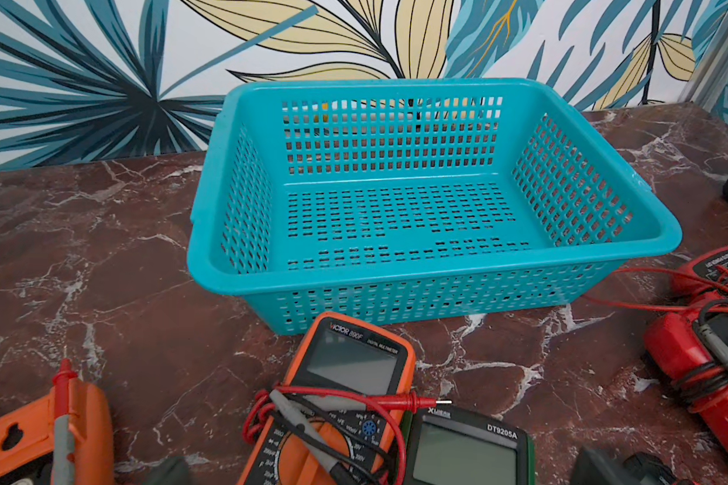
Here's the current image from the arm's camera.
Before I go further, how long is the teal basket? Tell me briefly.
Roughly 14.0 inches.
the depth at the teal basket? Answer in a sentence.
The camera is 18.0 inches from the teal basket.
